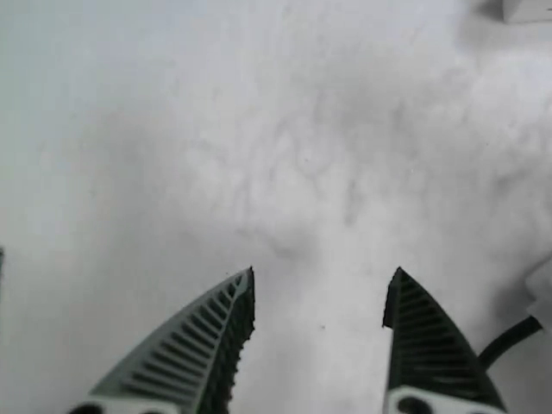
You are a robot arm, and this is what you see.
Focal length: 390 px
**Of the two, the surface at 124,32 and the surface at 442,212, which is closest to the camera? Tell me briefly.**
The surface at 442,212 is the nearer one.

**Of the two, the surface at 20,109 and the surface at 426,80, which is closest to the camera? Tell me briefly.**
The surface at 426,80 is the nearer one.

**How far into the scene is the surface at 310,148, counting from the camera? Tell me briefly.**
Somewhere near 163 mm.

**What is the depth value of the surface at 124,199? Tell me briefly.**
About 171 mm from the camera.

